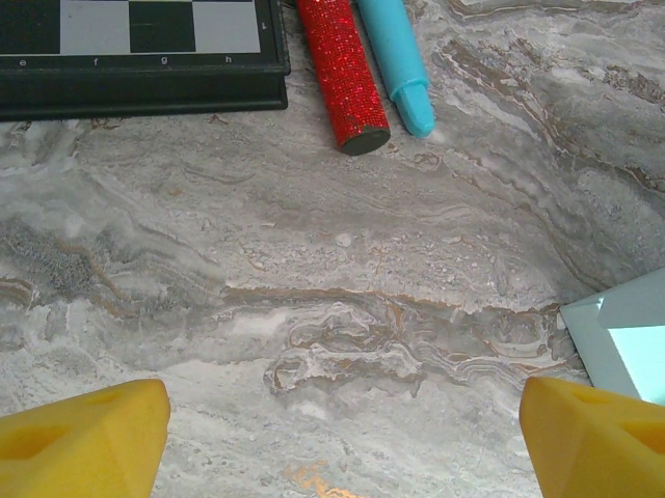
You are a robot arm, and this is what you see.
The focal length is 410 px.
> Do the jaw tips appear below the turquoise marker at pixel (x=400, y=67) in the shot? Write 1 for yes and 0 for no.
1.
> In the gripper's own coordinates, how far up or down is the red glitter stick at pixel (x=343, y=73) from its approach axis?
Move 6.1 cm up.
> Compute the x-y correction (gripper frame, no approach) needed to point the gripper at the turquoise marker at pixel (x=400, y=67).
Move 4.2 cm right and 6.4 cm up.
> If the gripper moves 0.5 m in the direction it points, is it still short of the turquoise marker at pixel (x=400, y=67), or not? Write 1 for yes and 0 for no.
0
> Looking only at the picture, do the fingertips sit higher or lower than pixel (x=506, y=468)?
In the picture, the fingertips appear higher than pixel (x=506, y=468).
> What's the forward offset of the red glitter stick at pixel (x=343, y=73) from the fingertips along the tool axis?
24.0 cm in the pointing direction.
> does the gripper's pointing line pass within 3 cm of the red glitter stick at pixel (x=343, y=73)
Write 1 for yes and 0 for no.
0
